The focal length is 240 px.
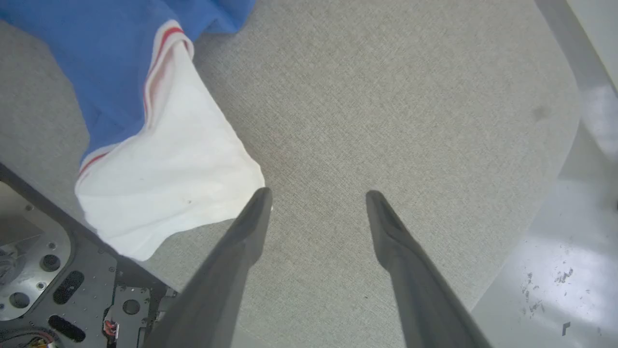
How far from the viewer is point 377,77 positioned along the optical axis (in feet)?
0.615

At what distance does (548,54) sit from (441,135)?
0.194 meters

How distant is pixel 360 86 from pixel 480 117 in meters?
0.124

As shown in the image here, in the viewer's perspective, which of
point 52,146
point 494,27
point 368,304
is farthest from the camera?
point 494,27

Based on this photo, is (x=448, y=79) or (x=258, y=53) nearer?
(x=258, y=53)

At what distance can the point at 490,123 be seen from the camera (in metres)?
0.221

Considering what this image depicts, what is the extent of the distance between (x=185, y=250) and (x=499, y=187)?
281mm

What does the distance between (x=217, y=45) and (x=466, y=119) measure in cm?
21.4

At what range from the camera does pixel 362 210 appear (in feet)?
0.621

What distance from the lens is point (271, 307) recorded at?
0.181 meters

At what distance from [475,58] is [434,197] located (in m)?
0.137

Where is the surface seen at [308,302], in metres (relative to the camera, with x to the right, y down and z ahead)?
(0.000, 0.104, 0.187)

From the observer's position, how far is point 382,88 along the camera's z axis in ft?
0.620

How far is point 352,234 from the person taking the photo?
0.620 ft

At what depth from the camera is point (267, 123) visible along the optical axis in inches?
6.58

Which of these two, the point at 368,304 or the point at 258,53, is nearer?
the point at 258,53

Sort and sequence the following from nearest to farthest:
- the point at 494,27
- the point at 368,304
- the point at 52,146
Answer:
the point at 52,146
the point at 368,304
the point at 494,27

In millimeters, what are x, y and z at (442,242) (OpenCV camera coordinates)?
(121, 64, 212)

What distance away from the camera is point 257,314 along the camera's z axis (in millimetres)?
181

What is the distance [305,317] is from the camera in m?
0.189

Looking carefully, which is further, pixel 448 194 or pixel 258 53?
pixel 448 194

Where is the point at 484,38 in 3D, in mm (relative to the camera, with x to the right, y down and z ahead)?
(168, -127, 221)
